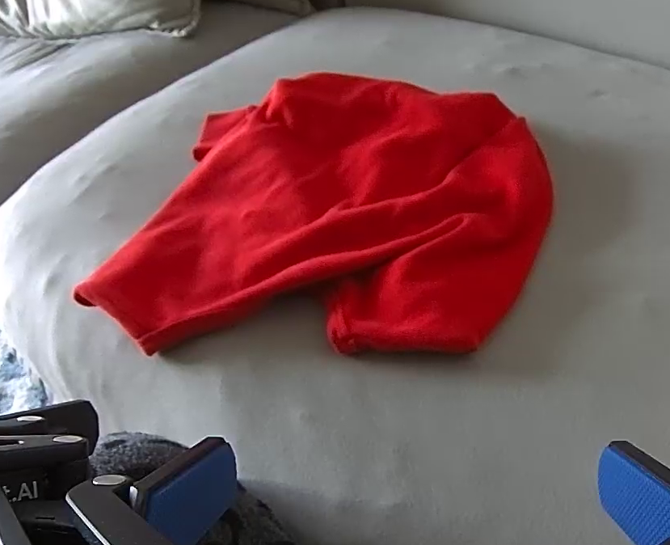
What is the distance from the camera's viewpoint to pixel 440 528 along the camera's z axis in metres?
0.249

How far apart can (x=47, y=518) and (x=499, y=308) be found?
289mm

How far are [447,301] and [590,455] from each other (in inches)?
4.55

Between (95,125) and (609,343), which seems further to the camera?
(95,125)

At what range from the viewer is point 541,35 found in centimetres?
66.1

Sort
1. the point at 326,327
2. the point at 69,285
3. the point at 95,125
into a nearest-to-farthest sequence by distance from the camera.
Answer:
the point at 326,327 → the point at 69,285 → the point at 95,125

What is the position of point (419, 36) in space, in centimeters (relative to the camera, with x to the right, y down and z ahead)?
(8.9, -27.0, 65.0)

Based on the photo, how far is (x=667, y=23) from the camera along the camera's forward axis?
0.552 m

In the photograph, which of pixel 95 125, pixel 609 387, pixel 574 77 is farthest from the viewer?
pixel 95 125

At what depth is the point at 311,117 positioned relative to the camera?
47.0 centimetres

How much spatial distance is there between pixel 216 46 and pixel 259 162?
0.409 metres

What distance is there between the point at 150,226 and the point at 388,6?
545 mm

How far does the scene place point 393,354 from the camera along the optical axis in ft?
1.057

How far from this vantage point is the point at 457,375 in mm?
308

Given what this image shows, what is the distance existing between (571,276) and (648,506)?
267mm

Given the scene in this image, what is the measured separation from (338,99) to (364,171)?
85 mm

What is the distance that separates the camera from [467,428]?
284mm

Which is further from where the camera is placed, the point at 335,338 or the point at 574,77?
the point at 574,77

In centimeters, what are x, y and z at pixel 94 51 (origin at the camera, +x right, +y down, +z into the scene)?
(-36.2, -32.6, 80.2)

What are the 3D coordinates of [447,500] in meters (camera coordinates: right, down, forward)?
(0.049, 0.103, 0.258)

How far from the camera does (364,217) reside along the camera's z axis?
0.378 m

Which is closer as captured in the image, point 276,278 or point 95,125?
point 276,278

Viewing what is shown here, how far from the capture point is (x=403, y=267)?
342mm
